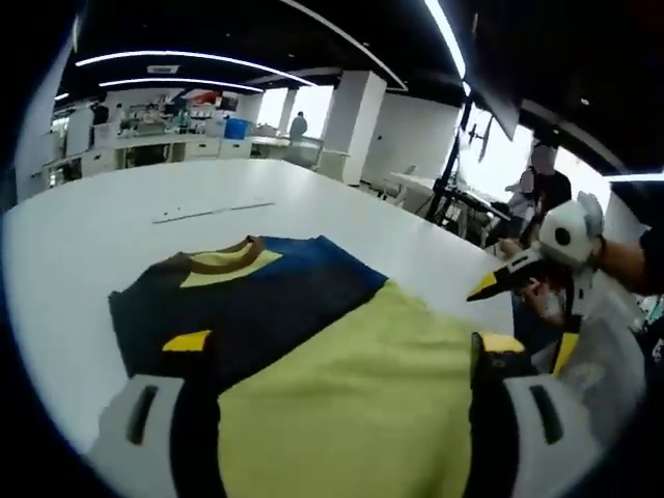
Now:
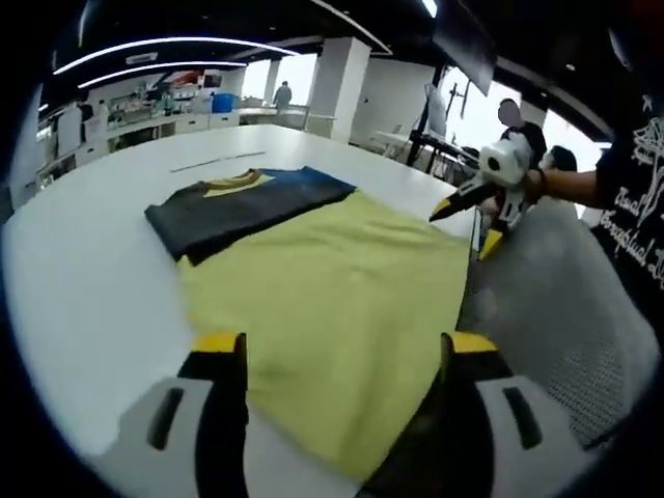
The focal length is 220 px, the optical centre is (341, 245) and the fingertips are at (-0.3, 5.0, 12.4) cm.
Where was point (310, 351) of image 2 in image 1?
out of view
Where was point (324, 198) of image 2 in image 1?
[343, 303]
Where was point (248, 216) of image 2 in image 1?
[238, 342]
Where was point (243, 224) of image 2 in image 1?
[229, 362]
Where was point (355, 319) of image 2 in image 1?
out of view
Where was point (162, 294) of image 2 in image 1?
out of view
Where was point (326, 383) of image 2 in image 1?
out of view
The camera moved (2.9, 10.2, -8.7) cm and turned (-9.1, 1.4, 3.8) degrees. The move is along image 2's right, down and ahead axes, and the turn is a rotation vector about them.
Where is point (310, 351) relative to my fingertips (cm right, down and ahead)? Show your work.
Match in image 1: out of view, so can't triangulate
Depth: about 14.7 cm
Right of the camera: about -2.3 cm
Down from the camera: about 7.8 cm
From the fingertips = (right, down, depth) - fingertips = (-2.3, 7.8, 14.7) - (-0.3, 5.0, 12.4) = (-2.0, 2.8, 2.3) cm
If I closed now, would that point be between the fingertips? no
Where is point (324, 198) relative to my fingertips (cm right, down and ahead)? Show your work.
Match in image 1: (343, 303)
Lens distortion: small
Corrected for the turn = (343, 303) rotated by (9.1, -1.4, -3.8) degrees = (340, 267)
Disparity in y = 267 - 198 = 69 px
Pixels from centre = 267 - 245 = 22 px
Depth = (focal length * move down - pixels from centre * move ahead) / disparity = (220 * 10.2 - 22 * (-8.7)) / 69 = (2244 - (-191.4)) / 69 = 2435.4 / 69 = 35.3 cm
Right of the camera = (x - centre x) * depth / focal length = (324 - 341) * 35.3 / 220 = -2.7 cm
Down from the camera = (y - centre y) * depth / focal length = (198 - 245) * 35.3 / 220 = -7.5 cm
From the fingertips = (right, down, depth) - fingertips = (-2.7, -7.5, 35.3) - (-0.3, 5.0, 12.4) = (-2.4, -12.5, 22.9) cm
If I closed now, would that point be between the fingertips? no
